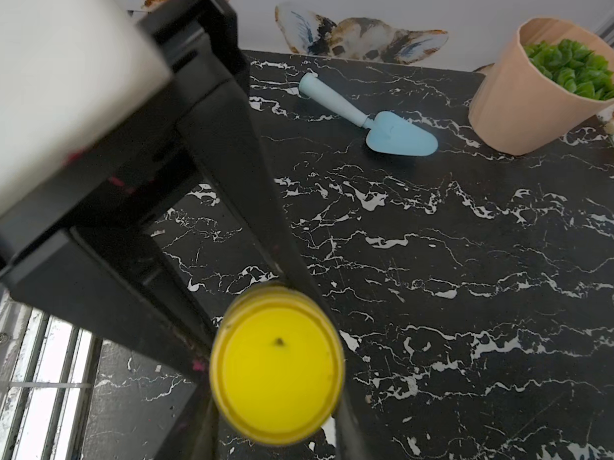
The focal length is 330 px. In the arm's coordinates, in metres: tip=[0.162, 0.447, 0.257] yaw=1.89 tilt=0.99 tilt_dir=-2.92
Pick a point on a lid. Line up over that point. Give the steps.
Lid: pixel (278, 363)
Spot straight below the gripper: (278, 390)
Error right in the picture ≈ -0.003 m
Error up in the picture ≈ 0.005 m
Picture right, in the arm's axes = (cos(yaw), sin(yaw)) = (cos(1.89), sin(1.89)) = (-0.314, 0.949)
Picture up, in the arm's axes = (-sin(yaw), cos(yaw)) = (-0.949, -0.314)
Move = error right × picture right + error up × picture up = -0.003 × (-0.314, 0.949) + 0.005 × (-0.949, -0.314) = (-0.004, -0.004) m
Target = tip + move = (0.162, 0.447) + (-0.004, -0.004) = (0.158, 0.443) m
Length of the move = √((-0.004)² + (-0.004)²) = 0.006 m
Lined up before moving (within 0.02 m)? 0.006 < 0.02, so yes
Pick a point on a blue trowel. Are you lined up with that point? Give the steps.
Blue trowel: pixel (381, 126)
Spot straight below the gripper: (278, 390)
Error right in the picture ≈ 0.170 m
Error up in the picture ≈ 0.301 m
Picture right, in the arm's axes = (cos(yaw), sin(yaw)) = (cos(1.89), sin(1.89)) = (-0.314, 0.949)
Picture up, in the arm's axes = (-sin(yaw), cos(yaw)) = (-0.949, -0.314)
Move = error right × picture right + error up × picture up = 0.170 × (-0.314, 0.949) + 0.301 × (-0.949, -0.314) = (-0.339, 0.067) m
Target = tip + move = (0.162, 0.447) + (-0.339, 0.067) = (-0.177, 0.514) m
Length of the move = √((-0.339)² + 0.067²) = 0.346 m
Lined up (within 0.02 m)? 0.346 ≥ 0.02, so no
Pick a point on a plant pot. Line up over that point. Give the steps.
Plant pot: pixel (546, 105)
Spot straight below the gripper: (278, 390)
Error right in the picture ≈ 0.326 m
Error up in the picture ≈ 0.275 m
Picture right, in the arm's axes = (cos(yaw), sin(yaw)) = (cos(1.89), sin(1.89)) = (-0.314, 0.949)
Picture up, in the arm's axes = (-sin(yaw), cos(yaw)) = (-0.949, -0.314)
Move = error right × picture right + error up × picture up = 0.326 × (-0.314, 0.949) + 0.275 × (-0.949, -0.314) = (-0.363, 0.223) m
Target = tip + move = (0.162, 0.447) + (-0.363, 0.223) = (-0.201, 0.670) m
Length of the move = √((-0.363)² + 0.223²) = 0.426 m
Lined up before moving (within 0.02 m)? 0.426 ≥ 0.02, so no
